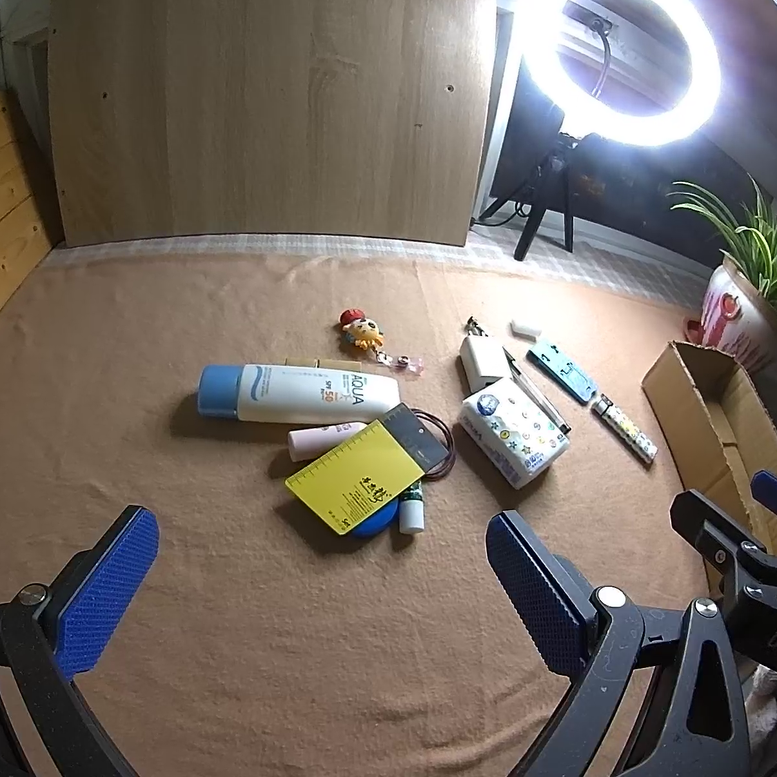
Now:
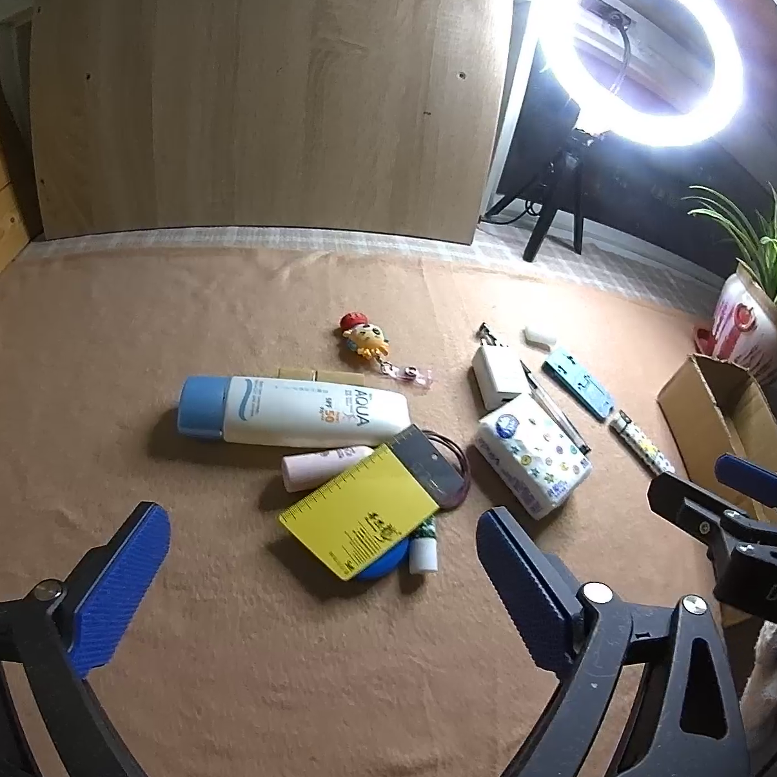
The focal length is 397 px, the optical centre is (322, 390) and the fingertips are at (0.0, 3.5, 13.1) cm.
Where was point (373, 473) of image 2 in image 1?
[367, 444]
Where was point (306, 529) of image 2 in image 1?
[309, 492]
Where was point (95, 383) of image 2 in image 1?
[122, 378]
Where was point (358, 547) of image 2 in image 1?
[354, 507]
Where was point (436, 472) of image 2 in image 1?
[423, 444]
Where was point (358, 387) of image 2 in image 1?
[354, 372]
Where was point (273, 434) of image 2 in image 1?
[281, 413]
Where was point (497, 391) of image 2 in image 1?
[480, 375]
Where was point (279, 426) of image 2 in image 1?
[286, 405]
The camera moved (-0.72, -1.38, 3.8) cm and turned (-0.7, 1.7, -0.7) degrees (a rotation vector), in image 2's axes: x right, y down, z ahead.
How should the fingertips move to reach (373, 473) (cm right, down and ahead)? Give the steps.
In image 1: (367, 444)
Lens distortion: small
Without the rotation = (367, 444) rotated by (0.7, -1.7, 0.7) degrees = (354, 439)
Parallax in y = 439 - 473 = -34 px
Pixels from centre = 439 - 390 = 49 px
Depth = (focal length · move down - pixels from centre · move ahead) / parallax = (397 · (-1.38) - 49 · 3.8) / (-34) = (-547.86 - 186.2) / (-34) = -734.06 / (-34) = 21.6 cm
Right of the camera = (x - centre x) · depth / focal length = (373 - 322) · 21.6 / 397 = 2.8 cm
Down from the camera = (y - centre y) · depth / focal length = (473 - 390) · 21.6 / 397 = 4.5 cm
Offset = (right, down, depth) - fingertips = (2.8, 4.5, 21.6) - (0.0, 3.5, 13.1) = (2.8, 1.0, 8.5) cm
Between the fingers? no
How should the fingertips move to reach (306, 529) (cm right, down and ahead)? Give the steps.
In image 1: (309, 492)
Lens distortion: too large to triangulate
Depth ≈ 20.1 cm
Right of the camera ≈ -0.8 cm
Down from the camera ≈ 7.4 cm
Offset = (right, down, depth) - fingertips = (-0.8, 7.4, 20.1) - (0.0, 3.5, 13.1) = (-0.8, 3.9, 7.0) cm
Between the fingers? no
